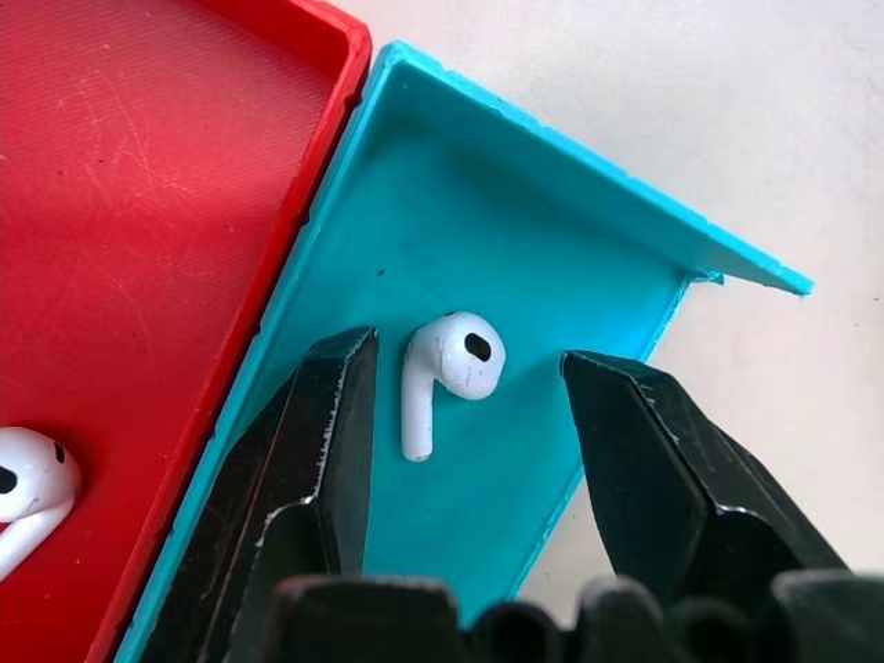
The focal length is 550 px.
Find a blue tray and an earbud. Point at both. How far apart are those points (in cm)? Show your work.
Blue tray: at (452, 206), depth ≈ 9.8 cm
Earbud: at (456, 351), depth ≈ 9.2 cm
Gap across the image ≈ 2.6 cm
Depth gap = 9.8 - 9.2 = 0.6 cm
Straight-line distance = sqrt(gap across the image^2 + depth gap^2) = sqrt(2.6^2 + 0.6^2) = 2.7 cm
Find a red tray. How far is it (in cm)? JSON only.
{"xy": [170, 127], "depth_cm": 8.8}
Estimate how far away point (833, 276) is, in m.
0.114
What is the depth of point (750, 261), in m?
0.073
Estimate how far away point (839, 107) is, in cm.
10.8
